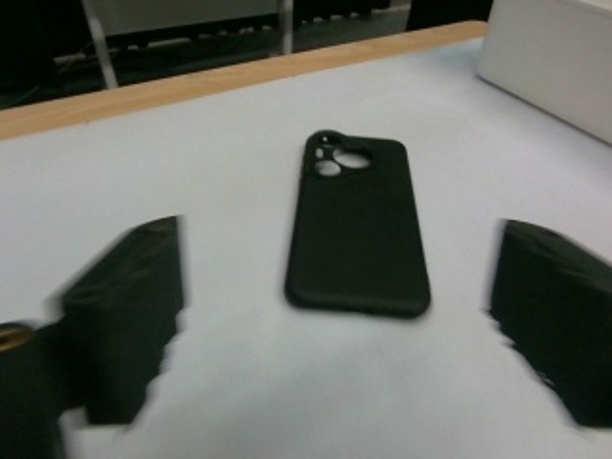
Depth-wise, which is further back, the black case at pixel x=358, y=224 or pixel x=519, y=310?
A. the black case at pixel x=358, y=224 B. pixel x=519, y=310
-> A
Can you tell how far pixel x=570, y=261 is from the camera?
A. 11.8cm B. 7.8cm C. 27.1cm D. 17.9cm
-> B
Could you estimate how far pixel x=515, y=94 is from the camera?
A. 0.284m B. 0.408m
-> B
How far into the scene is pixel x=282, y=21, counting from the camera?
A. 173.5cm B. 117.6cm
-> A
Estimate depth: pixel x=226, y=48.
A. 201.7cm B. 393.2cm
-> A
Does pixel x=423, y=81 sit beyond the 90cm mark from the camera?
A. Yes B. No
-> B
